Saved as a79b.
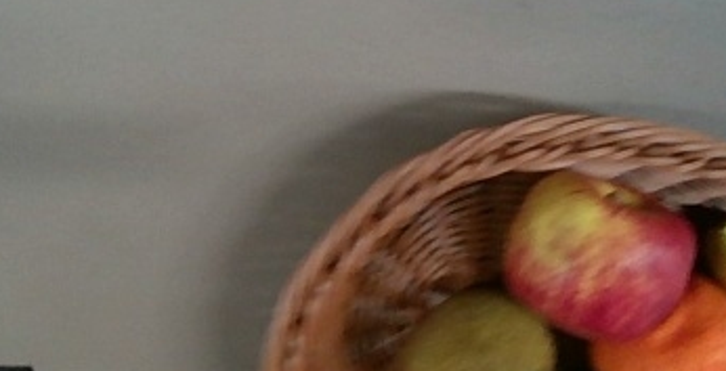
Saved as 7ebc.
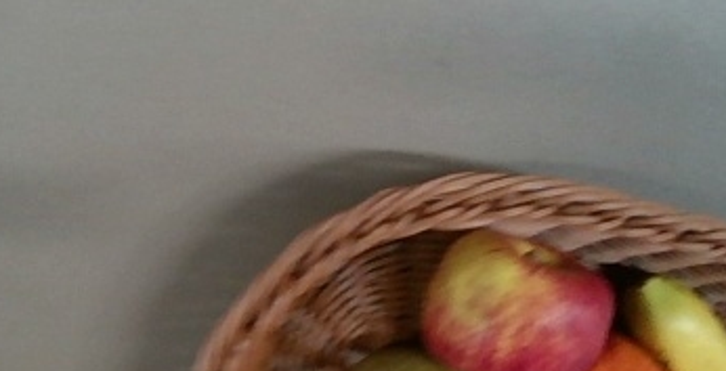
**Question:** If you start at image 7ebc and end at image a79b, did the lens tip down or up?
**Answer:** down

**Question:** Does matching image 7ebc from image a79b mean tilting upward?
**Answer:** yes

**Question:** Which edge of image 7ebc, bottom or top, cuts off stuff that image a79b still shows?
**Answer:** bottom

